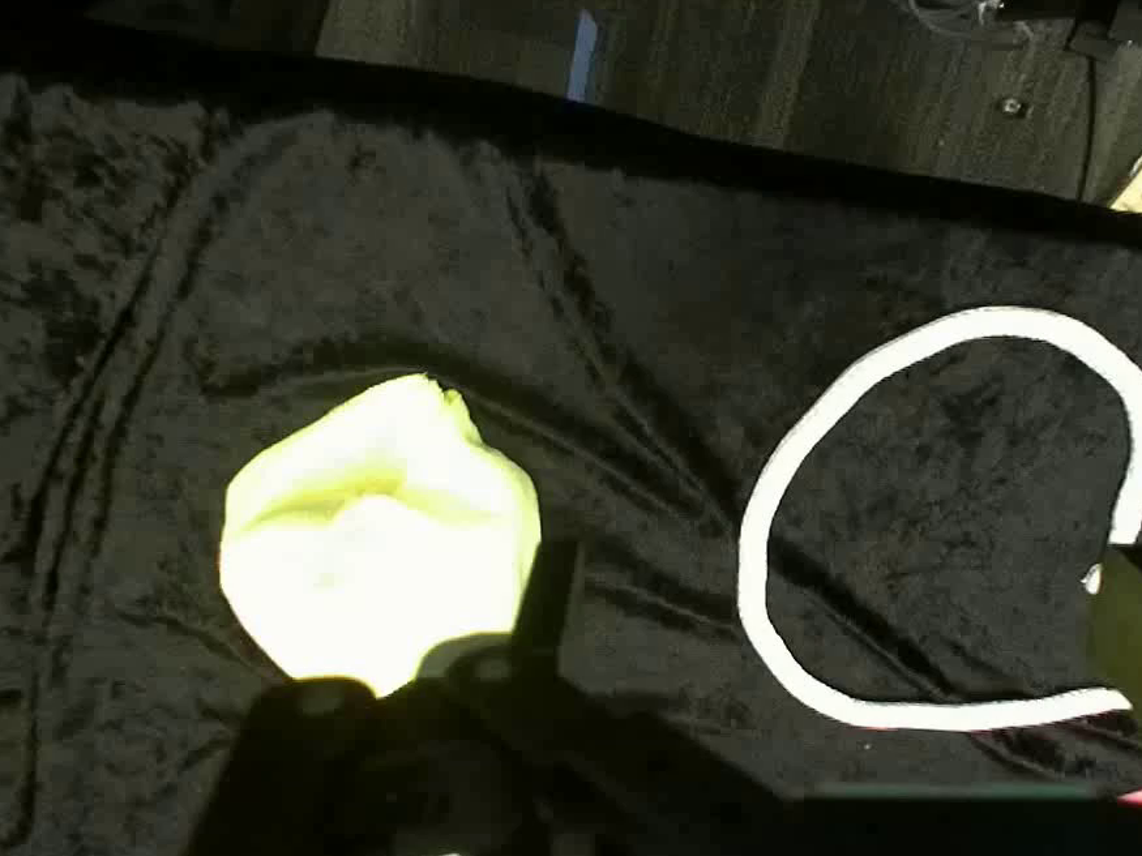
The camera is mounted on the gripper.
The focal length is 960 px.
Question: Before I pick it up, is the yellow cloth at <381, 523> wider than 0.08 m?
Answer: yes

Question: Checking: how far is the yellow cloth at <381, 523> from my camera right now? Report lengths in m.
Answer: 0.42 m

